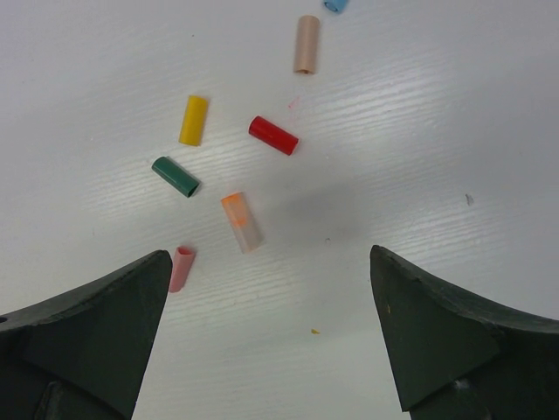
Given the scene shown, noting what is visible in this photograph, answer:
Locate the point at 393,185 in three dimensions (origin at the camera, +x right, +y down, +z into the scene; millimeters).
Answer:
(70, -17, 215)

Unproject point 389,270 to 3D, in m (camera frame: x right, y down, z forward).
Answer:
(0.038, 0.021, 0.123)

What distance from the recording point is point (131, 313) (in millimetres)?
110

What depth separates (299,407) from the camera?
0.249 metres

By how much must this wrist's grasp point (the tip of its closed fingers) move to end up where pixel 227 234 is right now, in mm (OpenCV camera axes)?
(-31, -5, 82)

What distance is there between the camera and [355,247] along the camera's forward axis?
0.224m

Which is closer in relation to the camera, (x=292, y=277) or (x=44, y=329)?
(x=44, y=329)

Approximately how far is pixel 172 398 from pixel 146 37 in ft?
0.834

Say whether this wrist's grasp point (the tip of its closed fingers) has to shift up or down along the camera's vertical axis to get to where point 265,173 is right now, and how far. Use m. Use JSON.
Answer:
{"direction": "up", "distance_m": 0.044}

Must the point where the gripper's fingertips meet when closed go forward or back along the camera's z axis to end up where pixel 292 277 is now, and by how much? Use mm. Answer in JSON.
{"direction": "forward", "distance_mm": 83}

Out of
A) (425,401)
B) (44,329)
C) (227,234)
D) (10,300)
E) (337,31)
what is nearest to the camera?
(44,329)

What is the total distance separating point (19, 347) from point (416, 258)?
8.18 inches

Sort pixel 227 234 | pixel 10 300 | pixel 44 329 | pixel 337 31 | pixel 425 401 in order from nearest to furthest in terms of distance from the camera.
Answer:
pixel 44 329 < pixel 425 401 < pixel 337 31 < pixel 227 234 < pixel 10 300

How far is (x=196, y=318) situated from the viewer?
0.245m

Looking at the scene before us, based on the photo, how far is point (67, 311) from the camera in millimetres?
82

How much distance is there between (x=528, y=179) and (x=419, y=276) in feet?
0.499

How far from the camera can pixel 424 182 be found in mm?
213

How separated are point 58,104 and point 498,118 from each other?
0.278 metres

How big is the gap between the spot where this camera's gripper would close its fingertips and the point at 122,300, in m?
0.063

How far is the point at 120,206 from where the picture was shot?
0.773 ft

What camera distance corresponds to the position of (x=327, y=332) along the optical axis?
0.776 ft

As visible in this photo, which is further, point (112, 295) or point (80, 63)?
point (80, 63)

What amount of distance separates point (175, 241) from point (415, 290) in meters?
0.176

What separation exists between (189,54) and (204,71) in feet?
0.045

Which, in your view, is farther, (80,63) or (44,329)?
(80,63)

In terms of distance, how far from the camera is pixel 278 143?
0.691 feet

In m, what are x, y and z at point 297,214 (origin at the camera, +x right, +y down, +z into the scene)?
(0.011, 0.002, 0.224)
